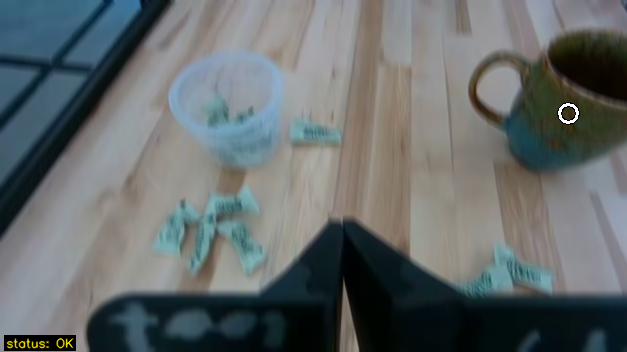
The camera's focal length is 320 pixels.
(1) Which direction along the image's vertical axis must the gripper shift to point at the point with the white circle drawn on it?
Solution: Up.
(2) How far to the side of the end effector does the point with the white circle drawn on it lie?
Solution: Right: 19.3 cm.
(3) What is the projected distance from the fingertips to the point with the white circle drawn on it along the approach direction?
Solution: 16.0 cm.
